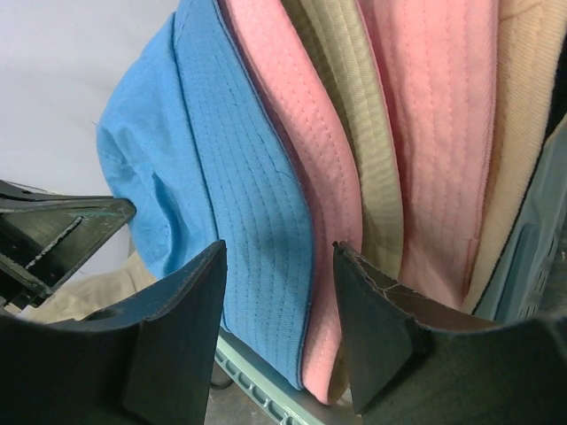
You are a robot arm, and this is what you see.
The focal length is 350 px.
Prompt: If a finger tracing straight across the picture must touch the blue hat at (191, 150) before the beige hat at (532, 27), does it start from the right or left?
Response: left

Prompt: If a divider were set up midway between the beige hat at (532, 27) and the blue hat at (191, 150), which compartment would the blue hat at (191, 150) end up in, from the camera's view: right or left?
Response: left

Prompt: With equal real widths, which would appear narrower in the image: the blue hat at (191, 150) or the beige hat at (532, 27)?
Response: the blue hat

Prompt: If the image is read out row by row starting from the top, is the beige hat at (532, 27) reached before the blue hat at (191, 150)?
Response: yes

